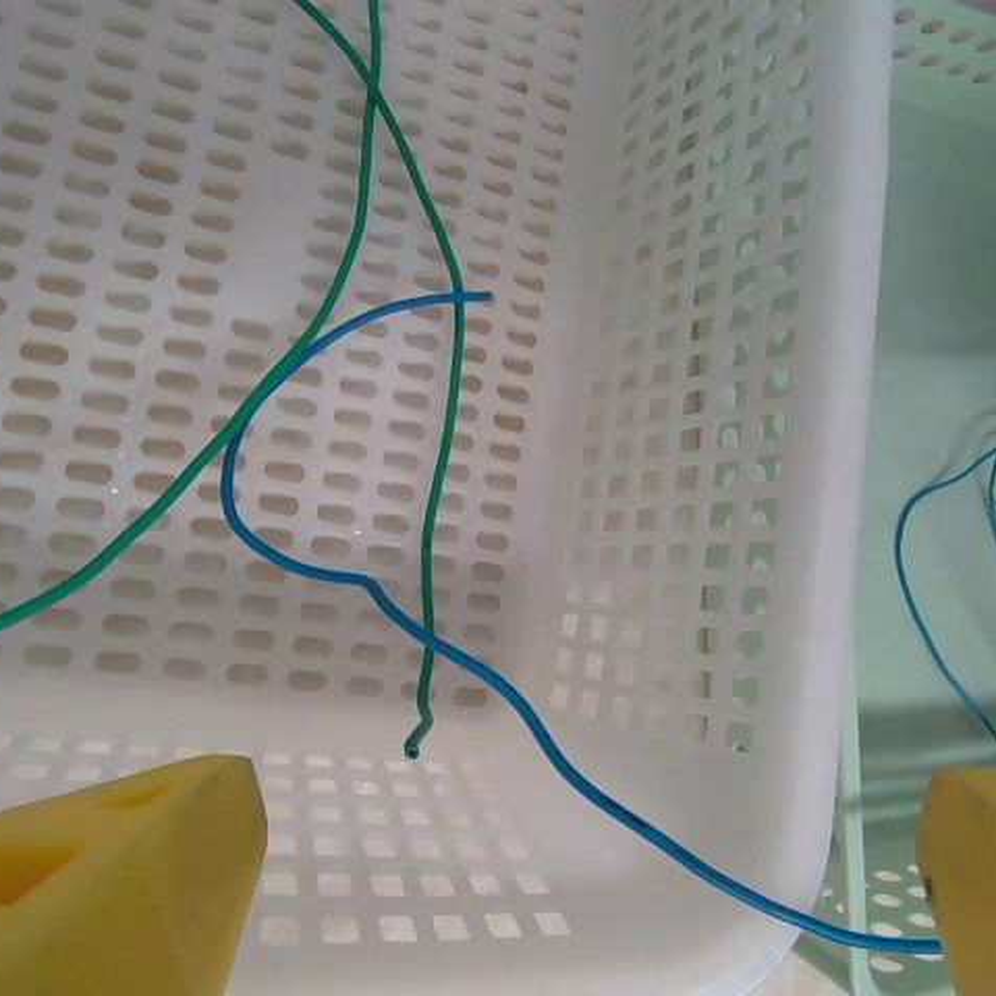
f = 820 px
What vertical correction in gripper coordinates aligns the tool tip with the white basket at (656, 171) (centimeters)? 5.4 cm up.
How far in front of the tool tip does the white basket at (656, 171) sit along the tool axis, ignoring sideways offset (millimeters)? 199 mm.
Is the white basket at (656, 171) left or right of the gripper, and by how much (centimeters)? 1.9 cm right.
